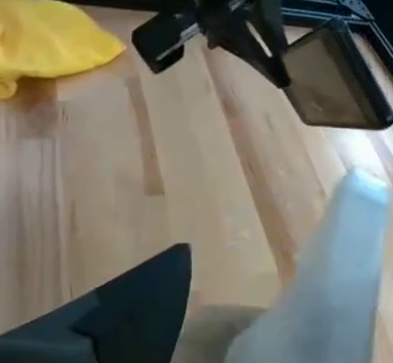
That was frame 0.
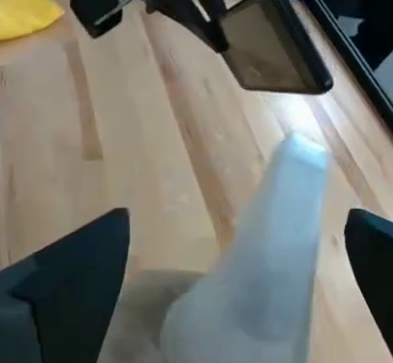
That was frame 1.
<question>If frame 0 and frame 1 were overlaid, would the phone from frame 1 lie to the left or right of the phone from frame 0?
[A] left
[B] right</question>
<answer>[A]</answer>
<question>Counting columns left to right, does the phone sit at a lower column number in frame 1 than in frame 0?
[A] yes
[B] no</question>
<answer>[A]</answer>
